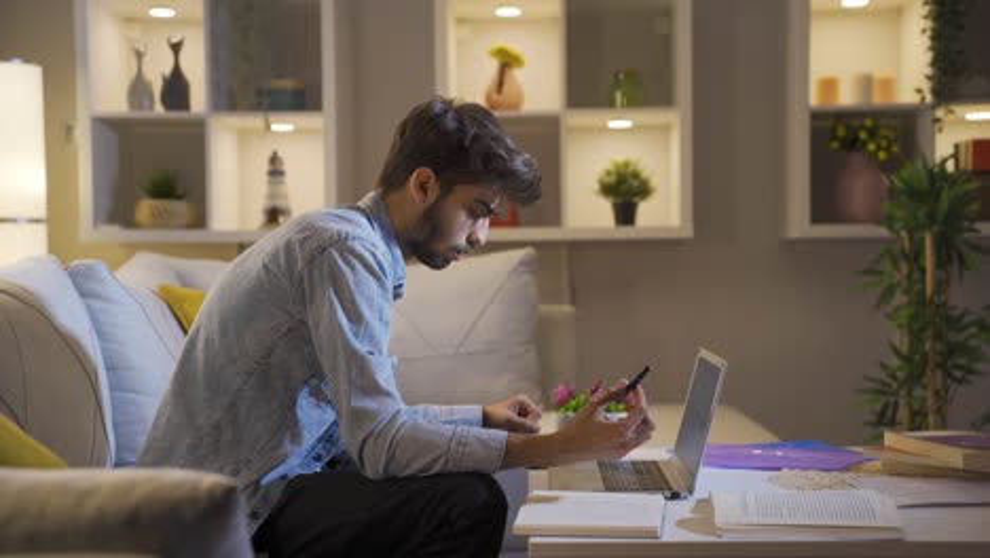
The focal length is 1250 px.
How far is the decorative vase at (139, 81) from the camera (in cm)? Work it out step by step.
Opposite edges: (140, 47), (140, 111)
Physical size ≈ 20.1 cm
Size in the image = 111 - 47 = 64 px
Distance from the camera = focal length × physical size / size in the image = 1250 × 20.1 / 64 = 392.6 cm
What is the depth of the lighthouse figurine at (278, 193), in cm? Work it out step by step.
Opposite edges: (276, 150), (273, 227)
Physical size ≈ 24.2 cm
Size in the image = √((276 - 273)² + (227 - 150)²) = 77 px
Distance from the camera = focal length × physical size / size in the image = 1250 × 24.2 / 77 = 392.9 cm
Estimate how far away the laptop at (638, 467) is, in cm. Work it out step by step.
Opposite edges: (550, 488), (716, 354)
Physical size ≈ 33.0 cm
Size in the image = √((716 - 550)² + (488 - 354)²) = 213 px
Distance from the camera = focal length × physical size / size in the image = 1250 × 33.0 / 213 = 193.7 cm
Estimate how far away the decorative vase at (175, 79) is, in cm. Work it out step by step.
Opposite edges: (175, 39), (175, 111)
Physical size ≈ 22.7 cm
Size in the image = 111 - 39 = 72 px
Distance from the camera = focal length × physical size / size in the image = 1250 × 22.7 / 72 = 394.1 cm
